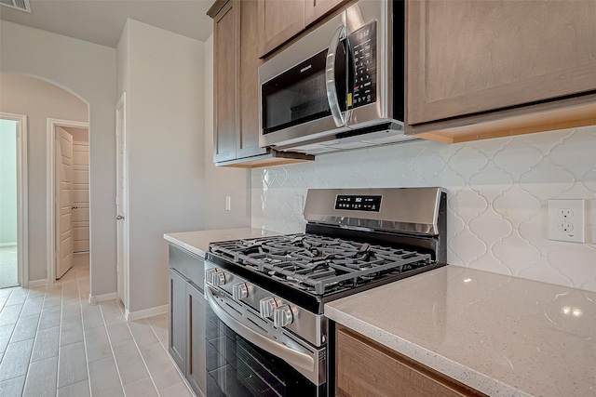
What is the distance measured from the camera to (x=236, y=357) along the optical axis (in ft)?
3.93

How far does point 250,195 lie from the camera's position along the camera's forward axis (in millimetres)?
2350

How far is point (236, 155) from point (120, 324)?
1998 millimetres

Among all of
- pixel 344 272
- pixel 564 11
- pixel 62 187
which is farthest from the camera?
pixel 62 187

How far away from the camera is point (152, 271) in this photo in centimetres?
287

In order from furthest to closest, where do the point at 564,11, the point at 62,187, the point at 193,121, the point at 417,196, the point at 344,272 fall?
1. the point at 62,187
2. the point at 193,121
3. the point at 417,196
4. the point at 344,272
5. the point at 564,11

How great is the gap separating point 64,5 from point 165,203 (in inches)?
71.1

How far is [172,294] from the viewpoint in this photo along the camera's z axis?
1961 mm

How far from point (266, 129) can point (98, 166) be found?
2576 mm

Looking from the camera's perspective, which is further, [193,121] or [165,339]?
[193,121]

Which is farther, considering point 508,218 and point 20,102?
point 20,102

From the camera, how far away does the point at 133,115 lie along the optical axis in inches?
108

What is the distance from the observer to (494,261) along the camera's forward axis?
1.04 meters

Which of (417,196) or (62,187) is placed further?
(62,187)

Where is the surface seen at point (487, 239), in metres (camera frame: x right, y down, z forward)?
(0.67, 0.14, 1.06)

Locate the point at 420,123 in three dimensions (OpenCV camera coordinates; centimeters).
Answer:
(38, -23, 93)

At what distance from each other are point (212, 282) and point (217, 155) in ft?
3.41

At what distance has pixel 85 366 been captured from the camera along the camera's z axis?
202 cm

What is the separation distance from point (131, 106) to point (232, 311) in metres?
2.35

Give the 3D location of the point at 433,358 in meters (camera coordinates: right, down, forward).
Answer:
(0.25, 0.29, 0.55)

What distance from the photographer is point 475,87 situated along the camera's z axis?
0.80 meters

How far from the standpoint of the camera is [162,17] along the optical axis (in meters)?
2.65

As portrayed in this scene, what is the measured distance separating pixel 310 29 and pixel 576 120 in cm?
98
